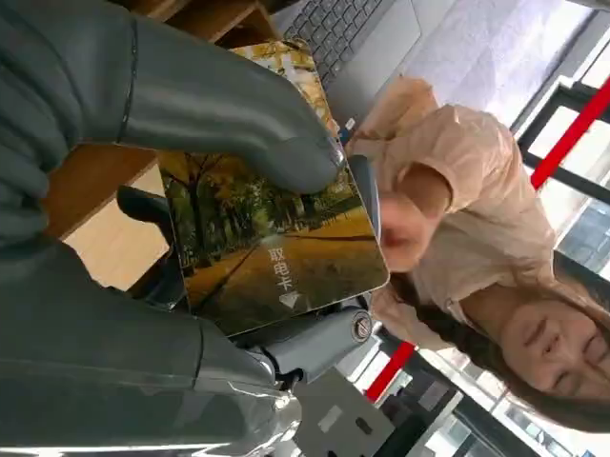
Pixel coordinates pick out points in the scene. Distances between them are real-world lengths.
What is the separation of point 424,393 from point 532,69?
2.64 m

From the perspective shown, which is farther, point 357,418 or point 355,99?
point 357,418

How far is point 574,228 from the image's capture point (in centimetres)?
314.7

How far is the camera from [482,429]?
10.062 ft

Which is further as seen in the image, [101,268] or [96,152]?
[101,268]

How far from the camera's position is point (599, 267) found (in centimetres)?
301.9

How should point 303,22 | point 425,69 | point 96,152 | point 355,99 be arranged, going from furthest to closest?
point 425,69, point 355,99, point 303,22, point 96,152

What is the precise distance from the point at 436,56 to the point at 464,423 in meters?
2.72

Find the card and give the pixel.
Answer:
[273, 238]

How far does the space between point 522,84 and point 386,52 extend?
111.51 inches

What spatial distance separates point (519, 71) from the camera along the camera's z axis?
2693 mm

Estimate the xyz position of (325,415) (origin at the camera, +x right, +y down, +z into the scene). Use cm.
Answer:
(5.6, 50.0, 109.1)

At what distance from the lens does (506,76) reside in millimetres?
2587

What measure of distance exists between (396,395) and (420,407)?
0.498ft

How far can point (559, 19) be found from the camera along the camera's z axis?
2.63 metres

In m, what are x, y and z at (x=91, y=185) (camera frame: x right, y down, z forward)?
(-0.136, -0.028, 0.271)

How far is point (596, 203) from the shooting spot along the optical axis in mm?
3110

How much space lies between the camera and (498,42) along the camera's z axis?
2.26 metres
